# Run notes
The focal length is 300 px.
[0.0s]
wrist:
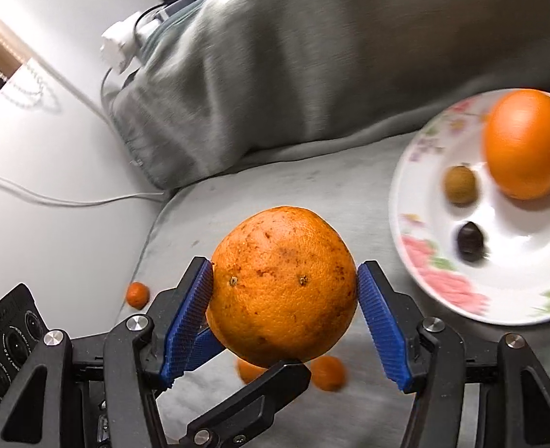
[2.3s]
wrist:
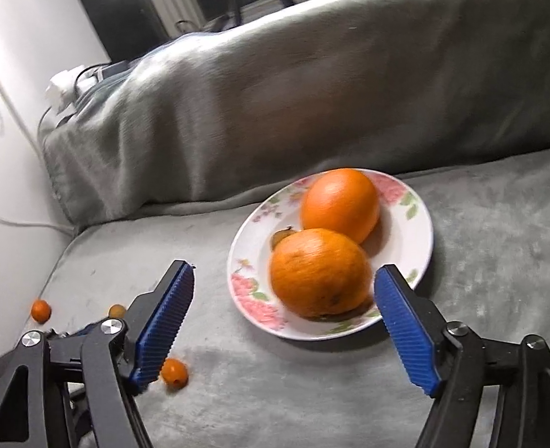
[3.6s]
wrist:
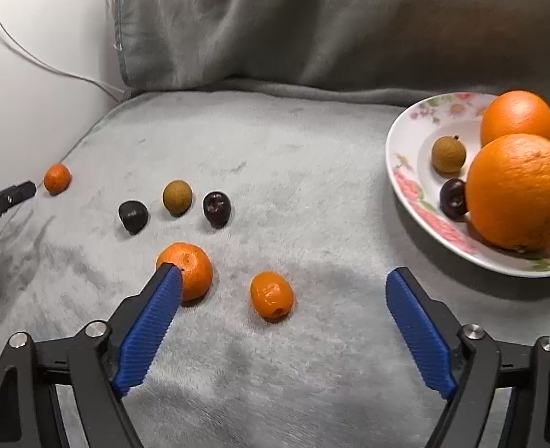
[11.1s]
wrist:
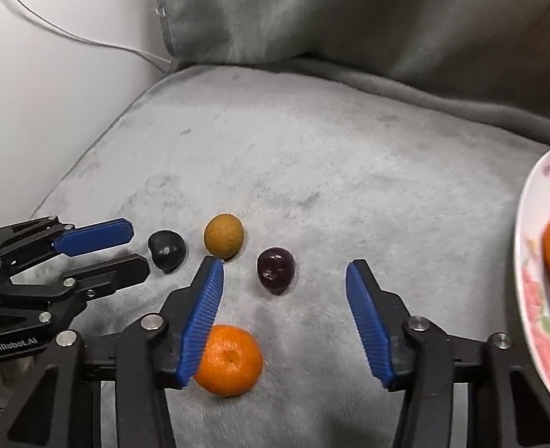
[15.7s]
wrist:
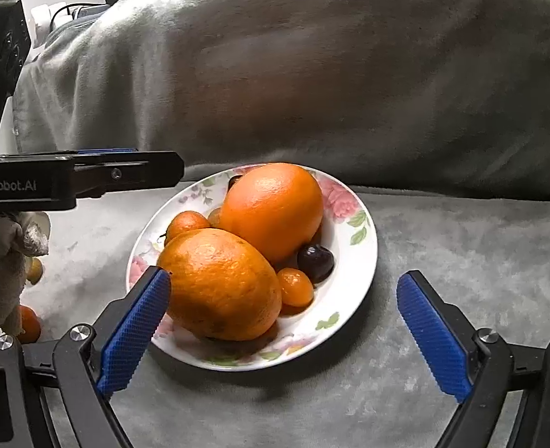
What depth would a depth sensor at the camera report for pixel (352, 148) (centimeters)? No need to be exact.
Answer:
approximately 25 centimetres
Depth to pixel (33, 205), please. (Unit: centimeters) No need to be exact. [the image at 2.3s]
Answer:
approximately 45 centimetres
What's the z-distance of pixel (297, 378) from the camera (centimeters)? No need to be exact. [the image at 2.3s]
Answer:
approximately 20 centimetres
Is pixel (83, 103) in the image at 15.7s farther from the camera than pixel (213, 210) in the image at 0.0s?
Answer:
nope
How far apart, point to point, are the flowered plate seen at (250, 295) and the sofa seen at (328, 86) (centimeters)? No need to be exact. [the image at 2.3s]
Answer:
approximately 20 centimetres
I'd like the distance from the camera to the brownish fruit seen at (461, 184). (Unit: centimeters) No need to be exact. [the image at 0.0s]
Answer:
approximately 18 centimetres
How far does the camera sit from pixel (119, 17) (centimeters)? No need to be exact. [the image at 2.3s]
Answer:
approximately 69 centimetres
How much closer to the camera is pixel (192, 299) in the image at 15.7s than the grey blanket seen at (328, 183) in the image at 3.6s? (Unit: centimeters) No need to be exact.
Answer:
9 centimetres
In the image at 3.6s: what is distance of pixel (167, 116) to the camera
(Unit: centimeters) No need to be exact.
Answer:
approximately 36 centimetres
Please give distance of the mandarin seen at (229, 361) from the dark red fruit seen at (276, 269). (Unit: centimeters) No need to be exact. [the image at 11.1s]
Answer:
approximately 5 centimetres
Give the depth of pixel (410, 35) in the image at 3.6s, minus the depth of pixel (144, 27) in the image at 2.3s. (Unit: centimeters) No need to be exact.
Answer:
-58 centimetres
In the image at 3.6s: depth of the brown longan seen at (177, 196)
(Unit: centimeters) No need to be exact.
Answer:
approximately 23 centimetres
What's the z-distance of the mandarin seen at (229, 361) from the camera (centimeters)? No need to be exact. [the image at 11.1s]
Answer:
approximately 13 centimetres
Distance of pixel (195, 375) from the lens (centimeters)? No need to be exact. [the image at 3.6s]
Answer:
approximately 15 centimetres
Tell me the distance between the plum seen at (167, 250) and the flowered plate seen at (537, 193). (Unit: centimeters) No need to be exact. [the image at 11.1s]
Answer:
approximately 23 centimetres
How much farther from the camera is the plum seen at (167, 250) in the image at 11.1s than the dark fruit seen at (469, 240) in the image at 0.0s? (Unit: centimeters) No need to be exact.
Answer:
3 centimetres
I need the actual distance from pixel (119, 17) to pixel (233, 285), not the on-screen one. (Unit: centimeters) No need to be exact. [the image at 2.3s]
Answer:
approximately 94 centimetres
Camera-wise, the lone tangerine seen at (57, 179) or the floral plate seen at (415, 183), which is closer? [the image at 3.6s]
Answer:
the floral plate
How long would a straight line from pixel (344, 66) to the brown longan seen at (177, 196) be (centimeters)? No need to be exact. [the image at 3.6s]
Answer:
approximately 21 centimetres
